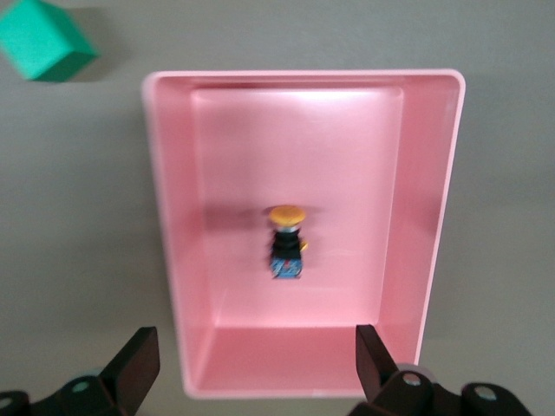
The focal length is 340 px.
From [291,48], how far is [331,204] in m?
0.17

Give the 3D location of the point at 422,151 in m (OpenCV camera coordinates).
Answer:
(0.134, -0.054, 0.312)

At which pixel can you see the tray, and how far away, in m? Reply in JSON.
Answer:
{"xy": [303, 77], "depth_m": 0.263}

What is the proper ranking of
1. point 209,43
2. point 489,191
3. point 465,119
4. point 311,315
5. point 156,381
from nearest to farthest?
point 209,43
point 465,119
point 489,191
point 311,315
point 156,381

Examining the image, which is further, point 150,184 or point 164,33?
point 150,184

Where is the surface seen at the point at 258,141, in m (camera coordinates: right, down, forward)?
(-0.022, -0.073, 0.361)

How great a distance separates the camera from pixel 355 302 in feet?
1.41

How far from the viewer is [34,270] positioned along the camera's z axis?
41.5 centimetres

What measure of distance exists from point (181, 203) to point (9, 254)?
0.843ft

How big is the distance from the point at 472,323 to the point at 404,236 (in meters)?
0.20

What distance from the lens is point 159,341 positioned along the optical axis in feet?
1.49

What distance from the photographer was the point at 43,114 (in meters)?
0.35

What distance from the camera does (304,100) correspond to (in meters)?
0.34

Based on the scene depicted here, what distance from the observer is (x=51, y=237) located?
400mm

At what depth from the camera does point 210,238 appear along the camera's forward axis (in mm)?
401

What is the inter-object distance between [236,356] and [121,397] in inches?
12.17

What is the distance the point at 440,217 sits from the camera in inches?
11.35

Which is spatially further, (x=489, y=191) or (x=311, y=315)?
(x=311, y=315)
